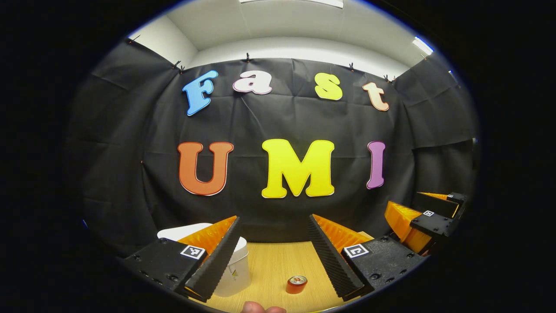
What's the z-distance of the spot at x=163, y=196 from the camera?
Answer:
It's roughly 545 mm from the lens.
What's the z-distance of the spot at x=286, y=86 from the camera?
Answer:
It's roughly 694 mm from the lens.
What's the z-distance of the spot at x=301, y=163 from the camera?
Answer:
It's roughly 639 mm from the lens.
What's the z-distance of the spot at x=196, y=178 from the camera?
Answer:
It's roughly 603 mm from the lens.
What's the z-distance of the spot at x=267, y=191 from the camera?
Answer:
It's roughly 615 mm from the lens.
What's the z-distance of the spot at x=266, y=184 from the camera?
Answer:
It's roughly 620 mm from the lens.
